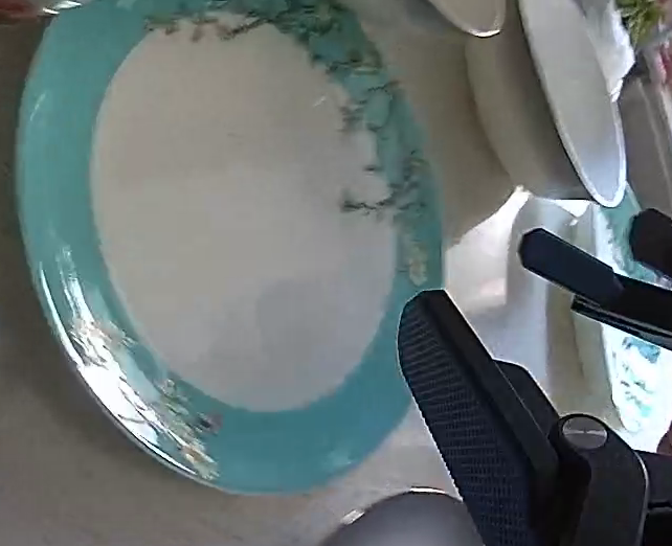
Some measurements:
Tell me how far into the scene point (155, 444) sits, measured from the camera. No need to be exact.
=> ~174 mm
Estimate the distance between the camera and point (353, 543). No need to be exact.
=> ~238 mm
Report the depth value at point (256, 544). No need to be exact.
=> ~202 mm
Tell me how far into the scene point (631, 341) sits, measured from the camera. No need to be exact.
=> ~518 mm
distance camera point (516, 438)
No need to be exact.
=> ~82 mm
